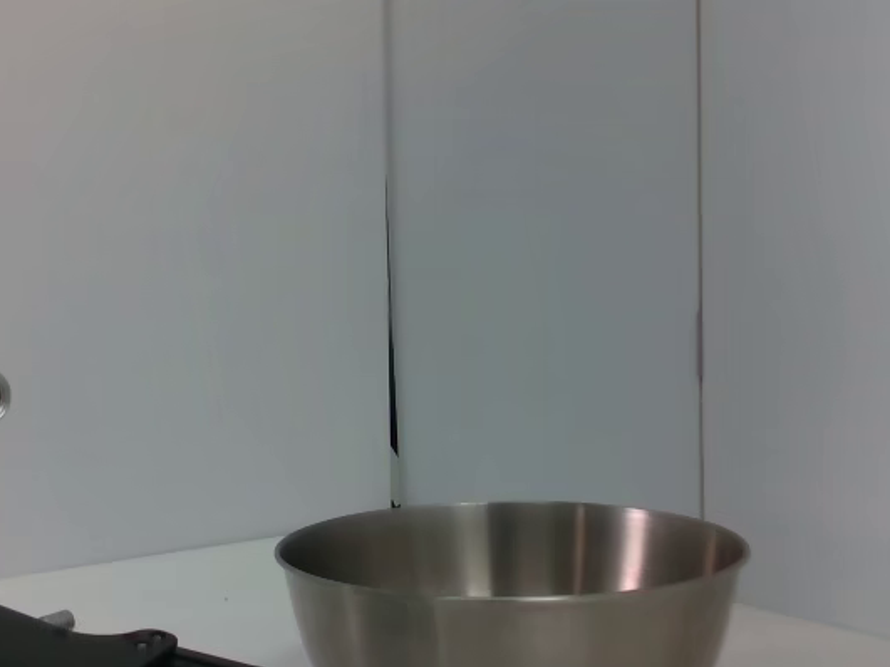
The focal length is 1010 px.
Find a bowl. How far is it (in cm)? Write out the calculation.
Pixel: (493, 637)
Edge pixels: (302, 639), (721, 639)
Span in pixels = 721 - 302 = 419 px
Real span: about 18.8 cm
Distance from the camera = focal length * real span / span in pixels = 1010 * 18.8 / 419 = 45.3 cm
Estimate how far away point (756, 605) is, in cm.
69.7
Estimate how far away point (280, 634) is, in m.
0.678
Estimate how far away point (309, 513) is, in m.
0.985
